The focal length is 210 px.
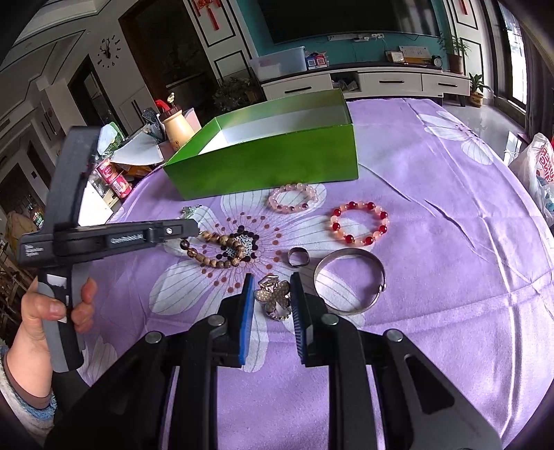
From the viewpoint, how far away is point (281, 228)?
22.7 centimetres

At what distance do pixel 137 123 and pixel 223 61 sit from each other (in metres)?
1.563

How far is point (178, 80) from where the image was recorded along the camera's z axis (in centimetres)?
265.0

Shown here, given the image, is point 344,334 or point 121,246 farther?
point 121,246

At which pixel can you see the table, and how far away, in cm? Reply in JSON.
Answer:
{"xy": [450, 193], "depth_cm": 18.1}

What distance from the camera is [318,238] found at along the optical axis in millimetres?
203

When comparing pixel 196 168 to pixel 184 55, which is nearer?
pixel 196 168

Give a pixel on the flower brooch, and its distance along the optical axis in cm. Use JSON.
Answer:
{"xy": [273, 296], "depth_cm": 11.6}

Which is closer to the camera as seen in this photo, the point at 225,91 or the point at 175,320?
the point at 175,320

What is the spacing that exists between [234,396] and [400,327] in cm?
13.2

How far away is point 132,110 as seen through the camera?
7.017 feet

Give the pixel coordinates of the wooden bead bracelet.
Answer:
(214, 250)

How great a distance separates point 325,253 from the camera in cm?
18.8

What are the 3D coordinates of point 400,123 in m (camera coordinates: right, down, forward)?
(0.241, -0.193, 0.320)

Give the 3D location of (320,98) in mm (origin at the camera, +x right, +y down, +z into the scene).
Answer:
(88, -240, 345)

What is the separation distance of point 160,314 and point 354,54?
2267mm

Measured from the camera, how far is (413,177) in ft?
0.715

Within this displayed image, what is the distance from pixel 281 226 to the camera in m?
0.230

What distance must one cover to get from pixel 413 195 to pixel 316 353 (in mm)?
211

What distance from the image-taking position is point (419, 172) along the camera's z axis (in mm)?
219
